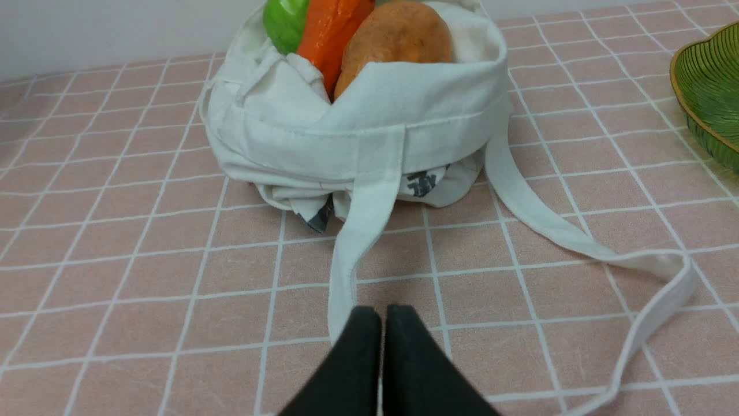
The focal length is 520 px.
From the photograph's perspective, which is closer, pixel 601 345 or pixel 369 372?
pixel 369 372

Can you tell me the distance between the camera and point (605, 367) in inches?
10.05

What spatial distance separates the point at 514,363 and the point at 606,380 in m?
0.042

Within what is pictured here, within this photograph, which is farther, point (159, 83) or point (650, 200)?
point (159, 83)

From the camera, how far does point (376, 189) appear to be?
0.910 feet

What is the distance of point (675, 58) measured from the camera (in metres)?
0.392

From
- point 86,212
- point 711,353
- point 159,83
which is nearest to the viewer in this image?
point 711,353

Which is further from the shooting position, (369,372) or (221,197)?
(221,197)

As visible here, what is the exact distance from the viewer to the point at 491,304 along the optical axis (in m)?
0.288

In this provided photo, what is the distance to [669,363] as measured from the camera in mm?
254

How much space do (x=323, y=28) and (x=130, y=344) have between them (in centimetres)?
21.4

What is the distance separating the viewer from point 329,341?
277 millimetres

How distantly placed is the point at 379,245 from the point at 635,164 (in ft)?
0.629

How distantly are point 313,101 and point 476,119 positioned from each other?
8.9 cm

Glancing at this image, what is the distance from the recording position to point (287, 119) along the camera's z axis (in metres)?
0.279

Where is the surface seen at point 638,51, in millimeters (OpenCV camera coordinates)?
(251, -153, 492)

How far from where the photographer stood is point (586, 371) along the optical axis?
25.4 cm

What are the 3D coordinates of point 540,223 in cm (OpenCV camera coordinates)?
(10.6, 0.6, 32.9)

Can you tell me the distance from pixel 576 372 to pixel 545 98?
263 millimetres

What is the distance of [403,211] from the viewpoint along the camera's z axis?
352mm

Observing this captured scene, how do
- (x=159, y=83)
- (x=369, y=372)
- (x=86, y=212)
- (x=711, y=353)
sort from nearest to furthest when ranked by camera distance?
(x=369, y=372), (x=711, y=353), (x=86, y=212), (x=159, y=83)

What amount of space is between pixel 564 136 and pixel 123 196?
1.094 ft

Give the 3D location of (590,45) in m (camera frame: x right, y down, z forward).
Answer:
(0.212, -0.164, 0.509)
